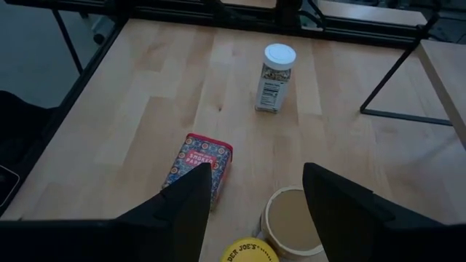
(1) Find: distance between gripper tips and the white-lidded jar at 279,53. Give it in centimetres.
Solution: About 26.1 cm.
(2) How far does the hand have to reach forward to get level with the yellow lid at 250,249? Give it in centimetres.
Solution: Approx. 4.4 cm.
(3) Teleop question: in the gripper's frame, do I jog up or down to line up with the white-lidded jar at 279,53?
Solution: Up.
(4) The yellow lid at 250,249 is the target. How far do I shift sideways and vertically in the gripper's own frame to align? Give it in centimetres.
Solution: Right by 0.1 cm and down by 9.4 cm.
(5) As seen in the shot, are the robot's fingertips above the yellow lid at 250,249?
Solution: Yes.
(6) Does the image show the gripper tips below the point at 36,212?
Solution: No.
